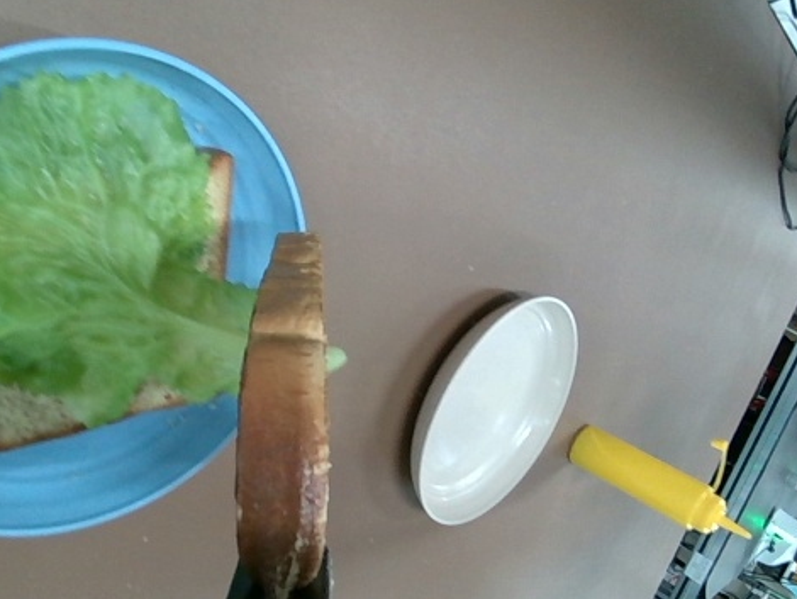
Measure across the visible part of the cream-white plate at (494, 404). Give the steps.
Real size ≈ 19.8 cm
Opposite edges: (433, 517), (551, 297)
Size in the image = √((551 − 433)² + (517 − 297)²) = 250 px
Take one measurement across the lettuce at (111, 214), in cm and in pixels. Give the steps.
Real size ≈ 12.2 cm
Opposite edges: (28, 388), (167, 98)
Size in the image = √((167 − 28)² + (388 − 98)²) = 322 px
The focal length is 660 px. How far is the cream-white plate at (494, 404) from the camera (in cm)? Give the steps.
Distance = focal length × real size / size in the image = 660 × 19.8 / 250 = 52.3 cm
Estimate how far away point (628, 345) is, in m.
0.732
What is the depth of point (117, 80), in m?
0.237
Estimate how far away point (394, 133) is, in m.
0.366
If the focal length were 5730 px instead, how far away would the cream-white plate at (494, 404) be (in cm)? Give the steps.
Distance = focal length × real size / size in the image = 5730 × 19.8 / 250 = 453.8 cm
